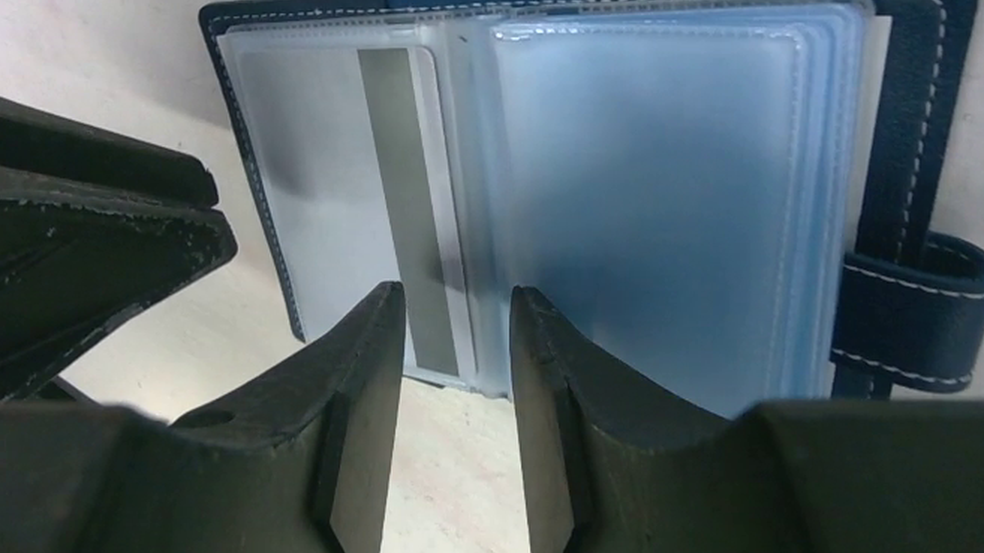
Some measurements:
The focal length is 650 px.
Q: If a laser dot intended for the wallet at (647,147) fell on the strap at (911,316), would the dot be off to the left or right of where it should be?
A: Right.
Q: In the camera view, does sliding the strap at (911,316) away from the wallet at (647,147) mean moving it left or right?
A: Right.
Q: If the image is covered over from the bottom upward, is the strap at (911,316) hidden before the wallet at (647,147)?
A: Yes.
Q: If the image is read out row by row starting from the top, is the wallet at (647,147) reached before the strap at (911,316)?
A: Yes.
